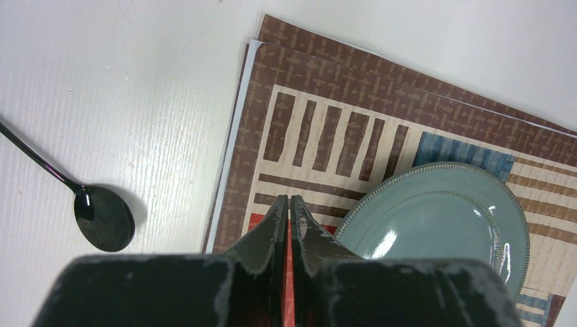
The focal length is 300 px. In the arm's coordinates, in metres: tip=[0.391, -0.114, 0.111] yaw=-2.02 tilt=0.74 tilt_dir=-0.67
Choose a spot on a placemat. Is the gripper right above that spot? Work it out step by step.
Placemat: pixel (341, 126)
Spot straight below the gripper: (266, 168)
Error right in the picture ≈ 0.064 m
Error up in the picture ≈ 0.033 m
Picture right, in the arm's axes = (cos(yaw), sin(yaw)) = (cos(-2.02), sin(-2.02)) = (-0.434, -0.901)
Picture up, in the arm's axes = (-sin(yaw), cos(yaw)) = (0.901, -0.434)
Move = error right × picture right + error up × picture up = 0.064 × (-0.434, -0.901) + 0.033 × (0.901, -0.434) = (0.002, -0.072) m
Target = tip + move = (0.391, -0.114) + (0.002, -0.072) = (0.393, -0.186) m
Length of the move = √(0.002² + (-0.072)²) = 0.072 m
Lined up (within 0.02 m)? 0.072 ≥ 0.02, so no
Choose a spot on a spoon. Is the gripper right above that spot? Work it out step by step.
Spoon: pixel (105, 221)
Spot straight below the gripper: (266, 168)
Error right in the picture ≈ -0.123 m
Error up in the picture ≈ -0.033 m
Picture right, in the arm's axes = (cos(yaw), sin(yaw)) = (cos(-2.02), sin(-2.02)) = (-0.434, -0.901)
Picture up, in the arm's axes = (-sin(yaw), cos(yaw)) = (0.901, -0.434)
Move = error right × picture right + error up × picture up = -0.123 × (-0.434, -0.901) + (-0.033) × (0.901, -0.434) = (0.024, 0.125) m
Target = tip + move = (0.391, -0.114) + (0.024, 0.125) = (0.415, 0.011) m
Length of the move = √(0.024² + 0.125²) = 0.127 m
Lined up (within 0.02 m)? 0.127 ≥ 0.02, so no
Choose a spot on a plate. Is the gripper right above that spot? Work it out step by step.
Plate: pixel (441, 211)
Spot straight below the gripper: (266, 168)
Error right in the picture ≈ 0.163 m
Error up in the picture ≈ -0.048 m
Picture right, in the arm's axes = (cos(yaw), sin(yaw)) = (cos(-2.02), sin(-2.02)) = (-0.434, -0.901)
Picture up, in the arm's axes = (-sin(yaw), cos(yaw)) = (0.901, -0.434)
Move = error right × picture right + error up × picture up = 0.163 × (-0.434, -0.901) + (-0.048) × (0.901, -0.434) = (-0.114, -0.126) m
Target = tip + move = (0.391, -0.114) + (-0.114, -0.126) = (0.277, -0.240) m
Length of the move = √((-0.114)² + (-0.126)²) = 0.170 m
Lined up (within 0.02 m)? 0.170 ≥ 0.02, so no
